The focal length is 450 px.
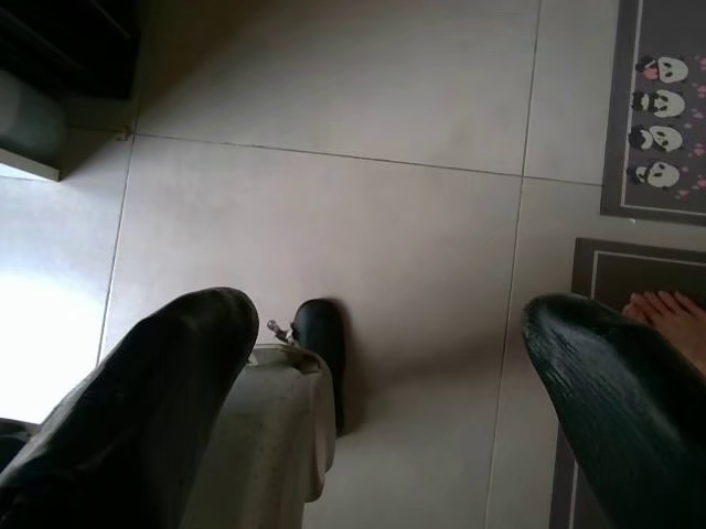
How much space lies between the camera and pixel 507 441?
2.106 feet

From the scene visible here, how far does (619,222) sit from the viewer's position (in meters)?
0.648

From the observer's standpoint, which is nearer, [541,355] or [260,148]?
[541,355]

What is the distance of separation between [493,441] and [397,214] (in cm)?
35.7

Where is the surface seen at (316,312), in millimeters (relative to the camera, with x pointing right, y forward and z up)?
(-54, 632, -73)

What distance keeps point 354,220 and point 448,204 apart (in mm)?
141

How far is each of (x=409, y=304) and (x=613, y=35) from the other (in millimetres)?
506

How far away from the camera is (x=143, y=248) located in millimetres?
677

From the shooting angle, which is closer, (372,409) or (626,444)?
(626,444)

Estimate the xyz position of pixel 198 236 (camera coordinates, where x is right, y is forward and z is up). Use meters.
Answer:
(-0.236, 0.670, 0.037)

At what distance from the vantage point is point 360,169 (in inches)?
26.14

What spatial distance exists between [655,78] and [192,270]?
746mm

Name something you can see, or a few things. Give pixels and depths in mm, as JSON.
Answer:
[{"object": "person", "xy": [669, 321], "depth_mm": 611}]

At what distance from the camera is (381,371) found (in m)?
0.648

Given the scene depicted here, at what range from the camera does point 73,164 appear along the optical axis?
2.247ft

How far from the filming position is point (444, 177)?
0.661 meters

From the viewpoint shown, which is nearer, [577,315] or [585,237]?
[577,315]

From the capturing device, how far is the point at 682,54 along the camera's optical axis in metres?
0.657
